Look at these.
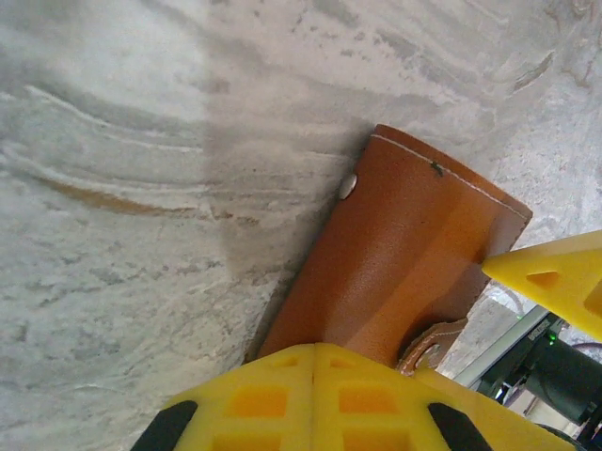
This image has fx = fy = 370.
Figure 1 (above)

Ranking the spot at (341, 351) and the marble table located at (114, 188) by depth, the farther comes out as the spot at (341, 351).
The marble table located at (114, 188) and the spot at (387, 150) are 0.053m apart.
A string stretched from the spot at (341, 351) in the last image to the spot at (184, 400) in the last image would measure 0.035m.
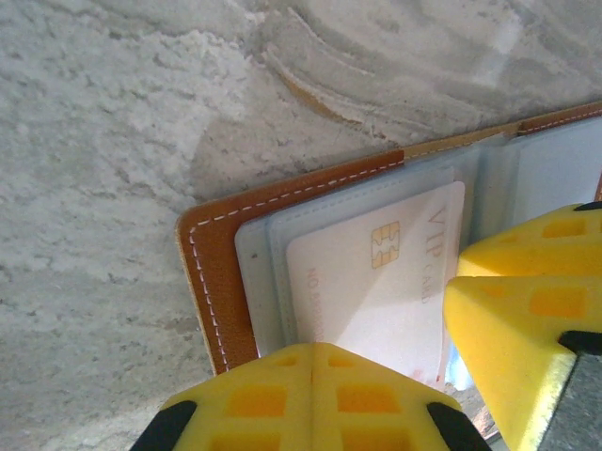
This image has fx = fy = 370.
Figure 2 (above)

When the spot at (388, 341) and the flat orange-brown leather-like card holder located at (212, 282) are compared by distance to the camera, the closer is the flat orange-brown leather-like card holder located at (212, 282).
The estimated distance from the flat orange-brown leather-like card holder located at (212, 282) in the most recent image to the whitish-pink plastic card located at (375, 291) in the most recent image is 0.043m.
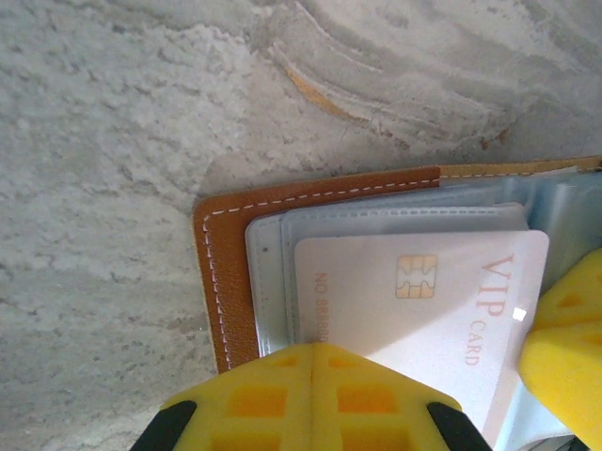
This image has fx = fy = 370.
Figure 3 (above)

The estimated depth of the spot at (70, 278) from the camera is 0.068m.
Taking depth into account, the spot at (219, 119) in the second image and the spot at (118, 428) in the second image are 0.076m apart.
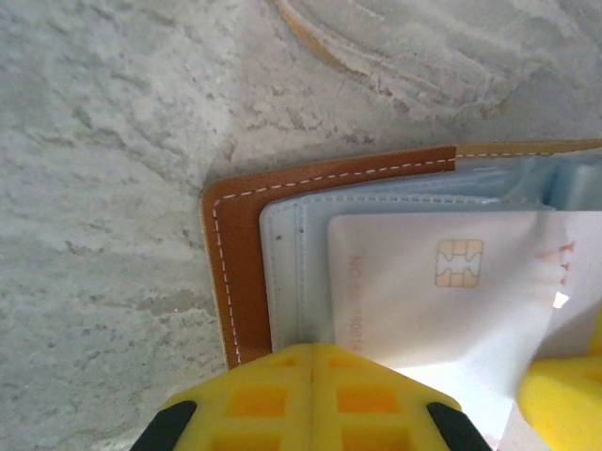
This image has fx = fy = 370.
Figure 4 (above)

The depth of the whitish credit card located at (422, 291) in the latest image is 0.082m.
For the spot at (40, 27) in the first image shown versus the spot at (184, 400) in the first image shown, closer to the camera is the spot at (40, 27) in the first image shown.
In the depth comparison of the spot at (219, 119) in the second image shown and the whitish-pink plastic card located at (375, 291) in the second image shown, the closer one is the spot at (219, 119) in the second image shown.
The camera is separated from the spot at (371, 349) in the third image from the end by 0.105m.
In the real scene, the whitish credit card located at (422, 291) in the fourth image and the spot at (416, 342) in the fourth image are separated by 0.013m, point to point.
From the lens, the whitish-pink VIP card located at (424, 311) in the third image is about 0.083m away.
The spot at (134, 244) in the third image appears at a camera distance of 0.071m.
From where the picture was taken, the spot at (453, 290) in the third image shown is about 0.081m away.
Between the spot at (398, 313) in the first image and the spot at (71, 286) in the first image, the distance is 0.073m.
